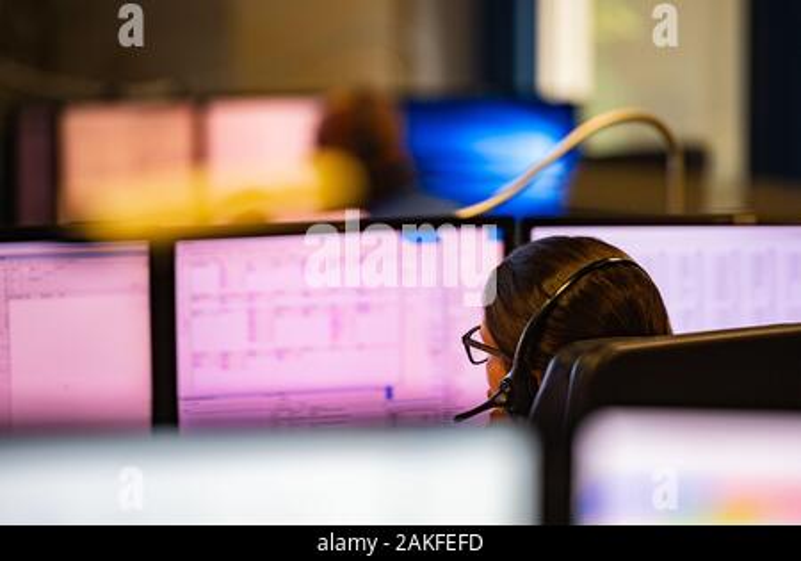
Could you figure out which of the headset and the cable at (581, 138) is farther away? The cable.
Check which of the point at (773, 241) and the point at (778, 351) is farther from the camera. The point at (773, 241).
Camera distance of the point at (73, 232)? About 2.8 m.
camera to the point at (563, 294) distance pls About 2.6 m.
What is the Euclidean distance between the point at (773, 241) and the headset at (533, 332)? About 0.6 m.
